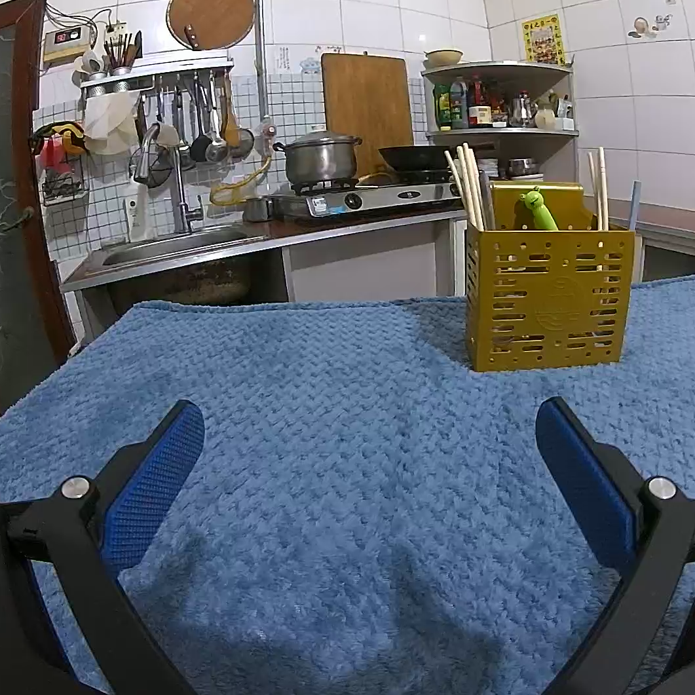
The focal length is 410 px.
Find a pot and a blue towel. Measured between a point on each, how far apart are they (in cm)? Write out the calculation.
Pot: pixel (325, 155), depth ~ 125.9 cm
Blue towel: pixel (369, 548), depth ~ 18.4 cm
Difference in the image plane ~ 59.1 cm
Depth difference = 125.9 - 18.4 = 107.5 cm
Total distance = sqrt(difference in the image plane**2 + depth difference**2) = sqrt(59.1**2 + 107.5**2) = 122.7 cm
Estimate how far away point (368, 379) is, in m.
0.36
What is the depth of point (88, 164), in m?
1.20
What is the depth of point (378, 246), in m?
1.29
